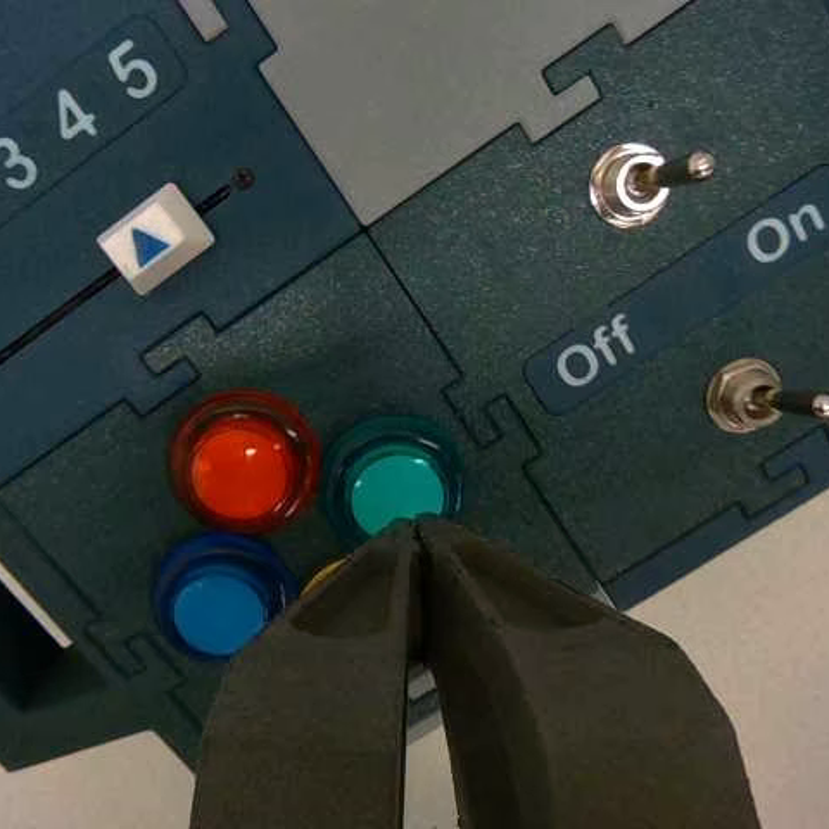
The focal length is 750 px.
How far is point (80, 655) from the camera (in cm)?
19.0
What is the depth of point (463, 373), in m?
0.16
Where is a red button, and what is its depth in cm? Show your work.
Pixel: (242, 453)
Edges: (171, 454), (317, 467)
Size in pixels = √((317 − 171)² + (467 − 454)²) = 147 px
True size ≈ 3.1 cm
Depth = focal length × true size / size in pixels = 750 × 3.1 / 147 = 15.8 cm
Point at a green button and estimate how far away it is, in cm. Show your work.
Pixel: (396, 482)
Edges: (349, 500), (438, 472)
Size in pixels = √((438 − 349)² + (500 − 472)²) = 93 px
True size ≈ 1.9 cm
Depth = focal length × true size / size in pixels = 750 × 1.9 / 93 = 15.3 cm
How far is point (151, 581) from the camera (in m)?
0.17
